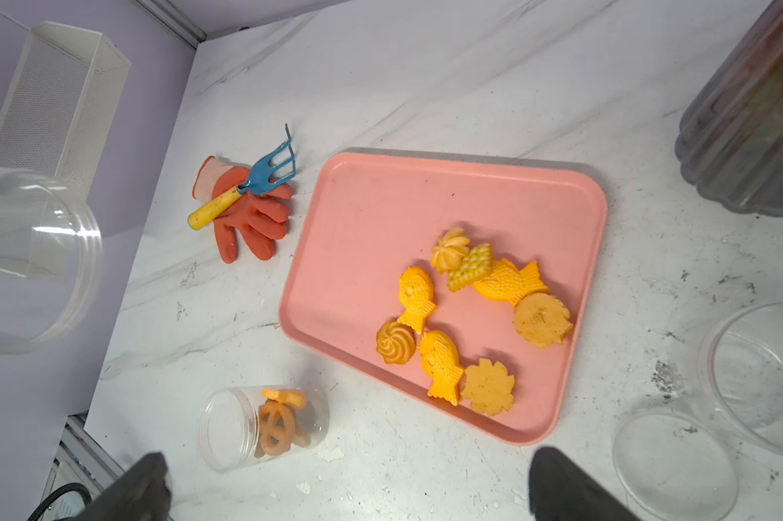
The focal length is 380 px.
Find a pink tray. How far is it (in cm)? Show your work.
Location: (388, 204)
Edges: (298, 246), (582, 317)
Size in the image = √((582 - 298)² + (317 - 246)²) = 293 px
Real size ≈ 30.9 cm
Distance = focal length × real size / size in the image = 380 × 30.9 / 293 = 40.1 cm
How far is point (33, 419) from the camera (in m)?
0.660
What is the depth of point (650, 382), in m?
0.277
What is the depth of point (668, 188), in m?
0.296
